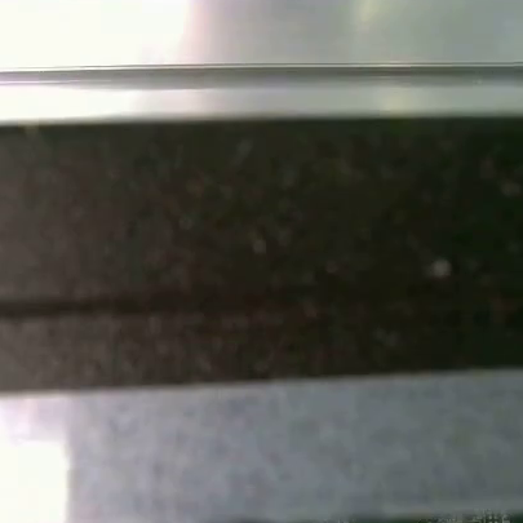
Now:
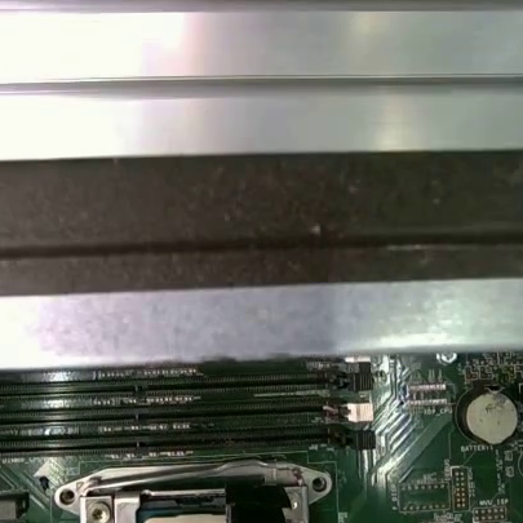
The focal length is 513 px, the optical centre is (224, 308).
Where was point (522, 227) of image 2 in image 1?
out of view
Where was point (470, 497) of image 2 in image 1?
out of view
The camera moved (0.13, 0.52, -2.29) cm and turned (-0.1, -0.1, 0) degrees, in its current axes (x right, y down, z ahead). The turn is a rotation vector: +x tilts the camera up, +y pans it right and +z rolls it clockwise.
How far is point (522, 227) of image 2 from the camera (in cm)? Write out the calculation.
In image 1: out of view, so can't triangulate
Depth ≈ 4.6 cm
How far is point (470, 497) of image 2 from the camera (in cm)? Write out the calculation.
In image 1: out of view, so can't triangulate
Depth ≈ 19.5 cm
